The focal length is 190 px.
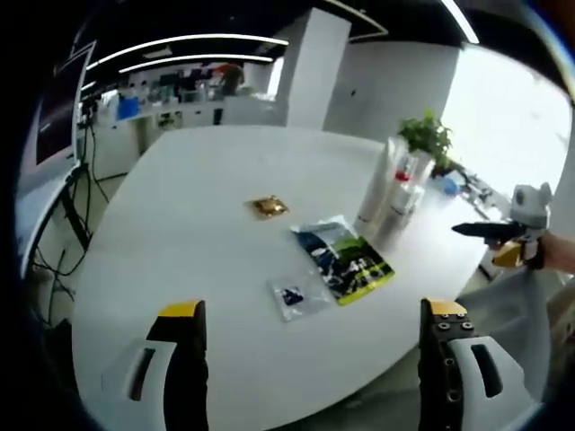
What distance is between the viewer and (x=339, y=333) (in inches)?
7.62

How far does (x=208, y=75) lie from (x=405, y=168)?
15.892 feet

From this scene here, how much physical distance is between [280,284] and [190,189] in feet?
0.971

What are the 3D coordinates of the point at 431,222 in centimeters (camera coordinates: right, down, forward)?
(36.9, 0.4, 47.3)

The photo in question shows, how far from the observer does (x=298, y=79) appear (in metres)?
2.116

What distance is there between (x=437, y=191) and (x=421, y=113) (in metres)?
1.986

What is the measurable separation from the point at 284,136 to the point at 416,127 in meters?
0.734

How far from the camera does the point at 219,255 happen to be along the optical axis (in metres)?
0.248

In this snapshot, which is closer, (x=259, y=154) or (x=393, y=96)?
(x=259, y=154)

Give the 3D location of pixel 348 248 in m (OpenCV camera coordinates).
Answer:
(0.070, 0.045, 0.309)

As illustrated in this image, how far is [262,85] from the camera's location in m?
4.173

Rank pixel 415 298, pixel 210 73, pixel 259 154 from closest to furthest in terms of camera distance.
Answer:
1. pixel 415 298
2. pixel 259 154
3. pixel 210 73

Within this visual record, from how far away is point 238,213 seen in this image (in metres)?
0.330

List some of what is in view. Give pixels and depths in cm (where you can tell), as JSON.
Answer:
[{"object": "small clear sachet", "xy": [295, 296]}, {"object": "skincare bottles", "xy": [393, 190], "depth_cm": 31.1}, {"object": "white counter", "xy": [198, 206], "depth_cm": 32.0}, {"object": "larger green-and-black sheet-mask packet", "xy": [346, 259], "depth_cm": 28.9}, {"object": "potted plant", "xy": [427, 136], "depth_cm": 81.3}, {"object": "small gold foil packet", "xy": [268, 207], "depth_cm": 36.1}]

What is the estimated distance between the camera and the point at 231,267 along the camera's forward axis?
0.238 m

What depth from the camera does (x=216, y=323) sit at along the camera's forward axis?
0.563 feet

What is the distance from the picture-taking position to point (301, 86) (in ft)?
7.268

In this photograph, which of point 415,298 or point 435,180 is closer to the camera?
point 415,298
